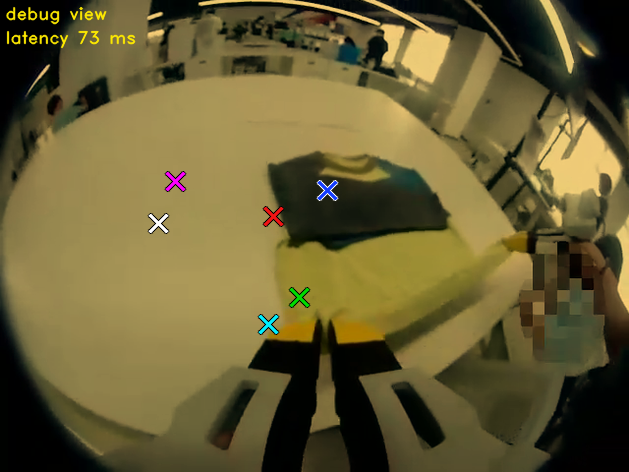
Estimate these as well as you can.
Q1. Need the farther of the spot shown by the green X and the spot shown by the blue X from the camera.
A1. The spot shown by the blue X, I'd say.

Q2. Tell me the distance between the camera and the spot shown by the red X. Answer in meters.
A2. Maybe 0.283 metres.

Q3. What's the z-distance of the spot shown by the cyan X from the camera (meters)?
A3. About 0.197 metres from the camera.

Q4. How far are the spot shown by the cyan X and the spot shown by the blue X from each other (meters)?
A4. Roughly 0.220 metres.

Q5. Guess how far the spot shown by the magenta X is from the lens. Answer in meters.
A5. Depth: 0.281 metres.

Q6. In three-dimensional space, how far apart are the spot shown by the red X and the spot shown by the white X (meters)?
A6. roughly 0.174 metres

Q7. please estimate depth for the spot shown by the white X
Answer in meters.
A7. Approximately 0.229 metres.

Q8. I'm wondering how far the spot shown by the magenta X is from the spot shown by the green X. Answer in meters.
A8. I'd say 0.278 metres.

